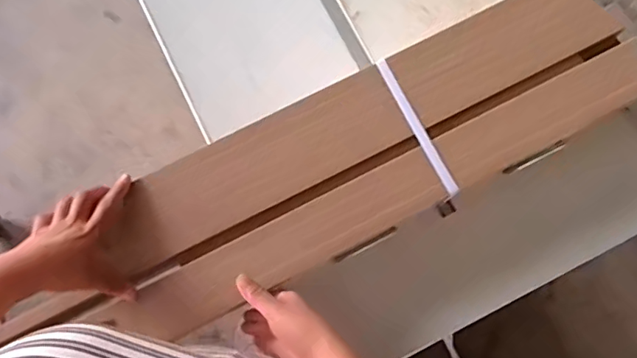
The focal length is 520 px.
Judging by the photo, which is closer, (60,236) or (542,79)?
(60,236)

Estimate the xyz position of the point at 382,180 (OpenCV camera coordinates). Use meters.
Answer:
(0.081, 0.002, 0.650)

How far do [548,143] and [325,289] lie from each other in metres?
0.36

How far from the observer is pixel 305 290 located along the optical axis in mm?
725

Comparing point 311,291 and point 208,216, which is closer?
point 208,216

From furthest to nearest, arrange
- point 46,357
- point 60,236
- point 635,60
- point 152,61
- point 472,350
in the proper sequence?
point 152,61, point 472,350, point 635,60, point 60,236, point 46,357

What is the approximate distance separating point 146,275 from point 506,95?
0.51m

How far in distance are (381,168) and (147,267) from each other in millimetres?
309

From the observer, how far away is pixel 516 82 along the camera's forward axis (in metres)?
0.68

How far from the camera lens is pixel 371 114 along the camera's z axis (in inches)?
26.07

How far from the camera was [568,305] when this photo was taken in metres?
1.52

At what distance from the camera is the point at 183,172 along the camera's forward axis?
0.65 meters

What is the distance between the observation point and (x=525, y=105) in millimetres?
670

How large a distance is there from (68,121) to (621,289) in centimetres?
162.8

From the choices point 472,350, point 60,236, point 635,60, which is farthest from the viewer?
point 472,350

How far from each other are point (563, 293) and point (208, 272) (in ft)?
4.11

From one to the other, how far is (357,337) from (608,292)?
1.12 m

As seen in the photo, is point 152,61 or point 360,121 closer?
point 360,121

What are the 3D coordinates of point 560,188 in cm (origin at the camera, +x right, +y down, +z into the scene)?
(32.5, 1.4, 68.6)

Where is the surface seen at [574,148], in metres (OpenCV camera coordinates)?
(0.344, -0.041, 0.687)

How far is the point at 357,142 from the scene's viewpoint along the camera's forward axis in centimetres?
65.9

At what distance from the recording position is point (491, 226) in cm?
70.6

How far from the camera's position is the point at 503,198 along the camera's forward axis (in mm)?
703
